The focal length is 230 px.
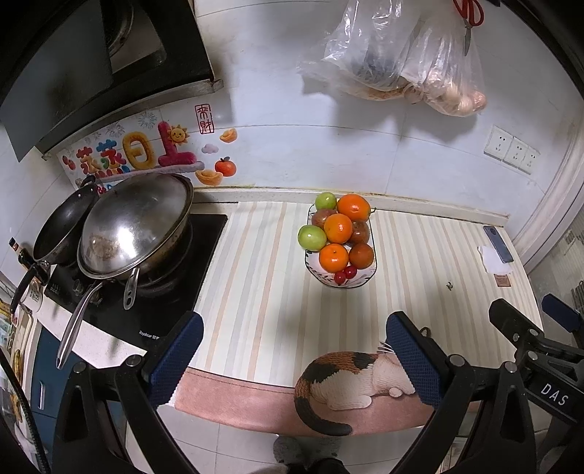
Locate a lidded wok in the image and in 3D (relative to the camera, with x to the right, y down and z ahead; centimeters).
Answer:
[135, 226], at (-29.5, -3.9, 34.0)

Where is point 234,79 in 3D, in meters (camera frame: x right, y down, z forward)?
(-0.127, -0.361, 0.367)

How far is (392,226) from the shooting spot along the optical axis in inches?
22.44

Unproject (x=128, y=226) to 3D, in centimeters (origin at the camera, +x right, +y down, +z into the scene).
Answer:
(-30.7, -3.8, 33.0)

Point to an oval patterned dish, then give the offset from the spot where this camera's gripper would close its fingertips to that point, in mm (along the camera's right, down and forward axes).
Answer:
(360, 283), offset (134, 37, 305)

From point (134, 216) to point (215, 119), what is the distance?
293 mm

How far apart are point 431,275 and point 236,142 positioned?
0.582 meters

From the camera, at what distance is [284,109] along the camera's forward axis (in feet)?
1.396

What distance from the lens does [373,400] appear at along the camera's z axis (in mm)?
310

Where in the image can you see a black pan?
(62, 226)

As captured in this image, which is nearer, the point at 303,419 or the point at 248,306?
the point at 303,419

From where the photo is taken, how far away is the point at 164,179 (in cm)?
43.6

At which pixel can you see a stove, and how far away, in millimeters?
(153, 292), 437 millimeters

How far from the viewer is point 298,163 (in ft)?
1.769

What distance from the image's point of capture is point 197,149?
518 mm

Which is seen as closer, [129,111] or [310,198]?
[129,111]

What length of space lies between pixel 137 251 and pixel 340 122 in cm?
49.0

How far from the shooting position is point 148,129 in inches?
17.91

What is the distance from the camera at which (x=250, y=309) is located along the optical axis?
1.416 feet

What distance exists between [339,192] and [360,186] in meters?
0.060

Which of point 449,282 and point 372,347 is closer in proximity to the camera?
point 372,347
